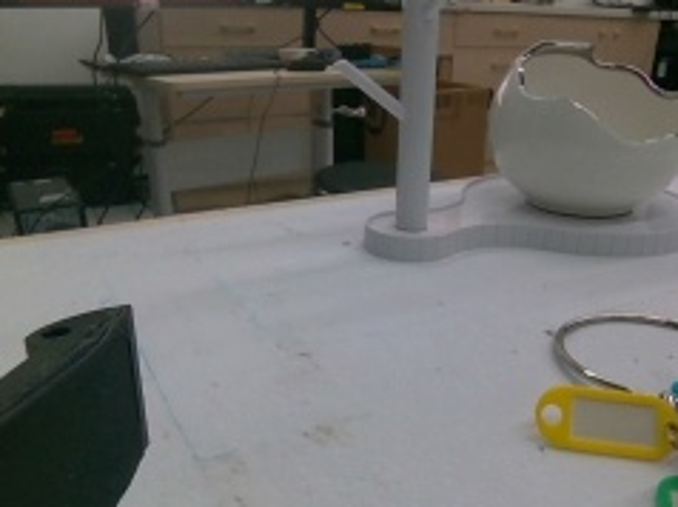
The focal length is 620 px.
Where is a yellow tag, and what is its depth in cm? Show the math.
Pixel: (596, 420)
Edge pixels: (536, 413), (677, 430)
Apparent size = sqrt((677 - 536)^2 + (430 - 413)^2) = 142 px
Real size ≈ 4.8 cm
Depth = focal length * real size / apparent size = 620 * 4.8 / 142 = 21.0 cm
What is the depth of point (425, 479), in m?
0.20
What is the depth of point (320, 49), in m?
2.00
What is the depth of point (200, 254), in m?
0.38
